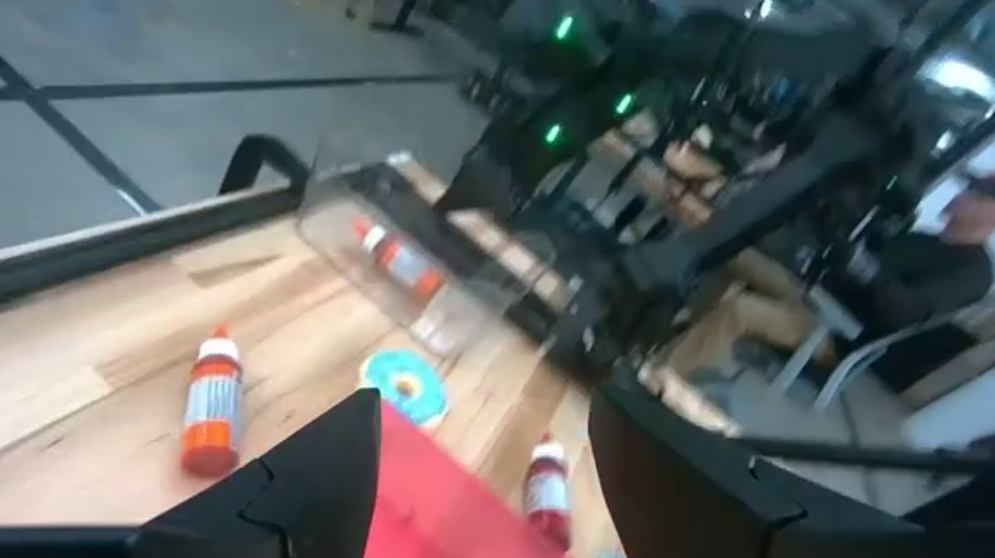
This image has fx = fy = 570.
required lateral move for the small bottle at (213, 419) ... Left.
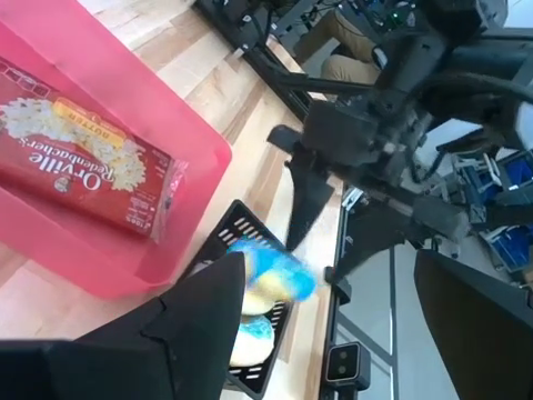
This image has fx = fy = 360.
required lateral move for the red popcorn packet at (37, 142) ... Left.
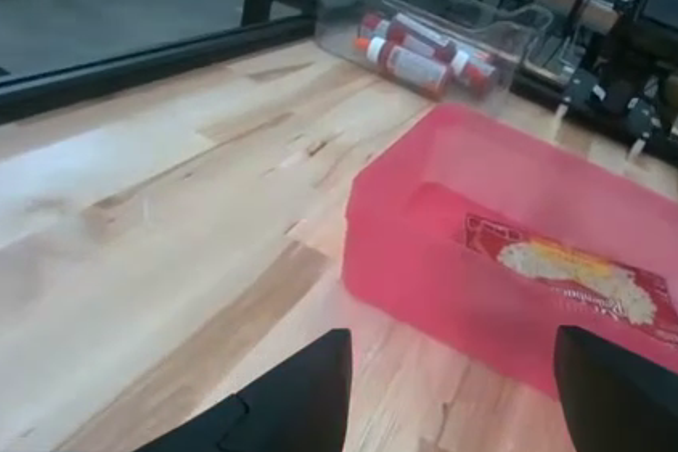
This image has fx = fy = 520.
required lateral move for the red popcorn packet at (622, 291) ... Right.
